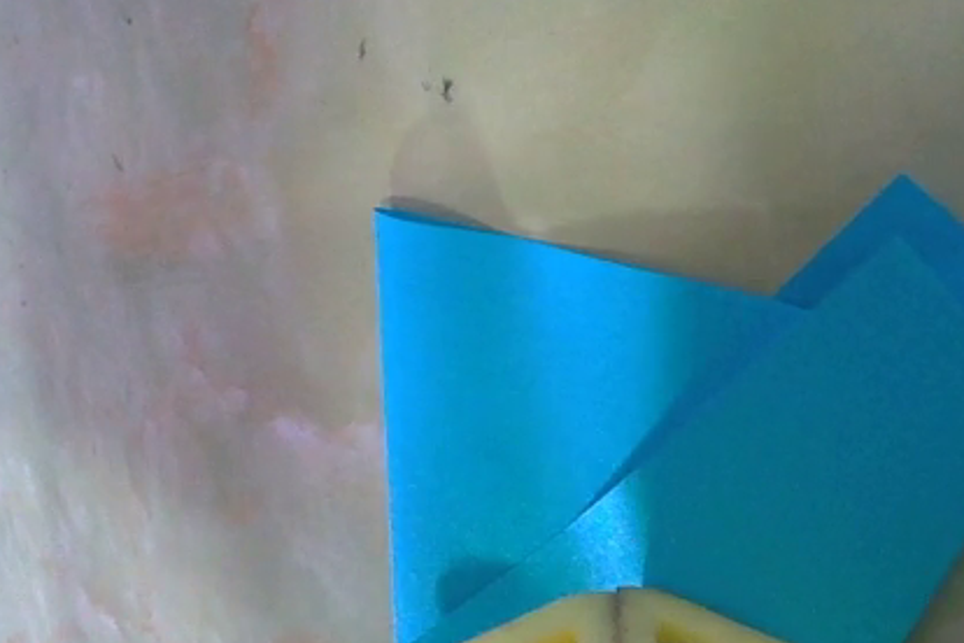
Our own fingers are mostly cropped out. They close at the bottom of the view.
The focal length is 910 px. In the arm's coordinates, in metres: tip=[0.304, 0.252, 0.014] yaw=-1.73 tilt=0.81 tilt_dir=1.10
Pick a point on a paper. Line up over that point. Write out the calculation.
Paper: at (788, 462)
Spot straight below the gripper: (638, 620)
Gap right in the image ≈ 0.018 m
Gap up in the image ≈ 0.024 m
Image right, in the arm's axes = (cos(yaw), sin(yaw)) = (cos(-1.73), sin(-1.73)) = (-0.159, -0.987)
Image up, in the arm's axes = (-sin(yaw), cos(yaw)) = (0.987, -0.159)
Move = gap right * image right + gap up * image up = 0.018 * (-0.159, -0.987) + 0.024 * (0.987, -0.159) = (0.021, -0.022) m
New position = tip + move = (0.304, 0.252) + (0.021, -0.022) = (0.325, 0.230) m
Distance to move = sqrt(0.021^2 + (-0.022)^2) = 0.030 m
Already lined up (within 0.02 m)? 0.030 >= 0.02, so no
